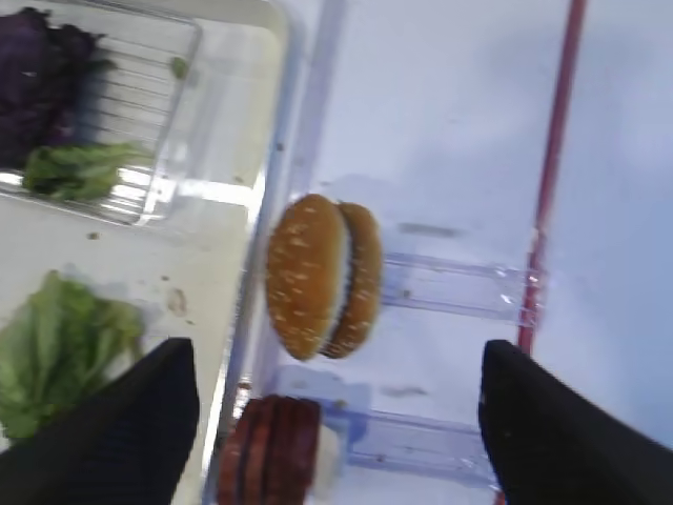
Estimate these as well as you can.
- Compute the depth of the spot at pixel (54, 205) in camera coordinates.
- 14.3 inches
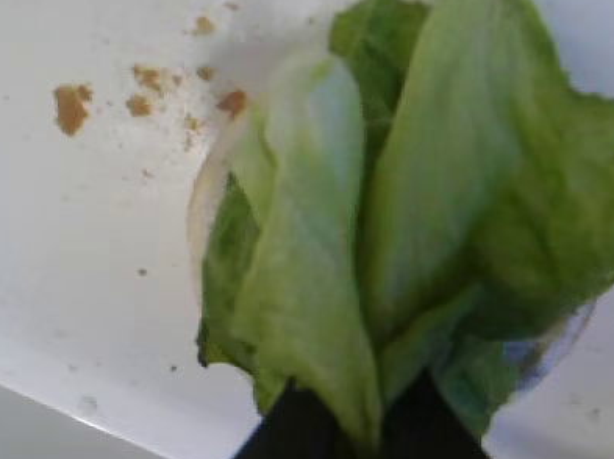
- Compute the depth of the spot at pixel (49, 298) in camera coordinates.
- 7.7 inches
